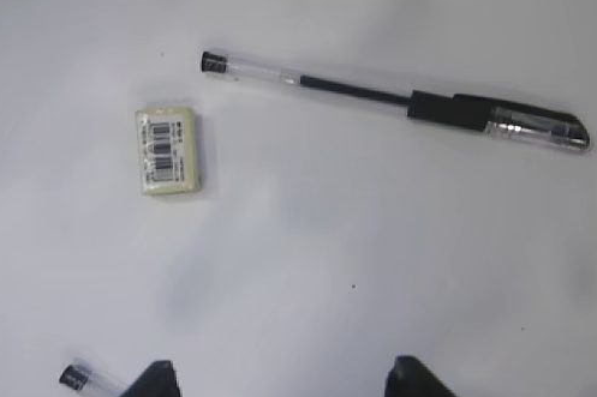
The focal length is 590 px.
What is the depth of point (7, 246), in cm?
24.6
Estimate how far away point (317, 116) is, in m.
0.236
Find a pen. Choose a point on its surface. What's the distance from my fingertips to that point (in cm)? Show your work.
Where the fingertips would meet: pixel (277, 375), depth ≈ 12.1 cm
Pen: pixel (501, 119), depth ≈ 22.7 cm
Forward = object depth − fingertip depth = 22.7 − 12.1 = 10.6 cm
Right of the fingertips ≈ 8.5 cm
Down from the fingertips ≈ -7.6 cm
Distance = √(forward² + right² + down²) = √(10.6² + 8.5² + (-7.6)²) = 15.6 cm
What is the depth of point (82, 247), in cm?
24.4
